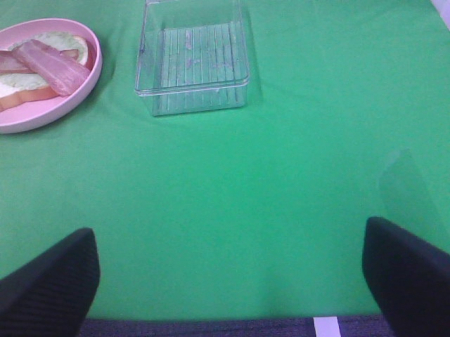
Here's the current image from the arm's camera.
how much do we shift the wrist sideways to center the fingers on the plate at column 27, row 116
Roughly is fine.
0.24 m to the left.
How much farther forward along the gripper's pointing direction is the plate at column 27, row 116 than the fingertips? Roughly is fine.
0.34 m.
